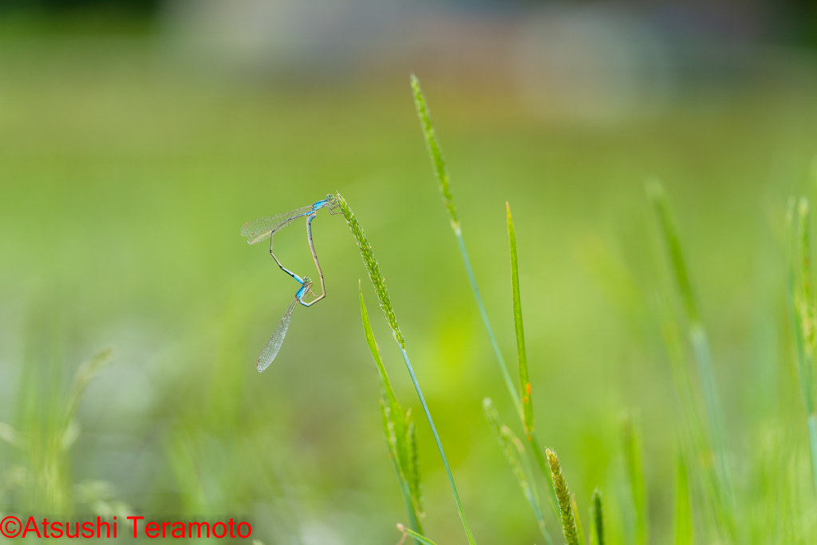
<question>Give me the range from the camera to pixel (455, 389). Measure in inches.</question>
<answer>The estimated depth of pixel (455, 389) from the camera is 11.2 inches.</answer>
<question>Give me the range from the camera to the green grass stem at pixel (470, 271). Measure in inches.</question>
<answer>The estimated depth of the green grass stem at pixel (470, 271) from the camera is 6.8 inches.</answer>
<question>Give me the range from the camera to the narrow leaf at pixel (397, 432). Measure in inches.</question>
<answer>The estimated depth of the narrow leaf at pixel (397, 432) from the camera is 6.5 inches.</answer>
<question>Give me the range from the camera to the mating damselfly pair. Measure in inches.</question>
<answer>The estimated depth of the mating damselfly pair from the camera is 8.3 inches.</answer>
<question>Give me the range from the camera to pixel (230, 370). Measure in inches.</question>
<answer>The estimated depth of pixel (230, 370) from the camera is 8.6 inches.</answer>
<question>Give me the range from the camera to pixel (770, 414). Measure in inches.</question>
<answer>The estimated depth of pixel (770, 414) from the camera is 8.7 inches.</answer>
